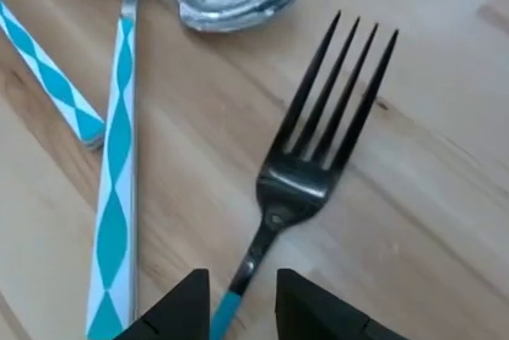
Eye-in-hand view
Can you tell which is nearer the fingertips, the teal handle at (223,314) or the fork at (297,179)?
teal handle
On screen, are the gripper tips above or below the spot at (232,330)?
above
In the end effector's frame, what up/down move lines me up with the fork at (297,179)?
up by 0.8 inches
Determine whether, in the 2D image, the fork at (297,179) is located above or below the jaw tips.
above
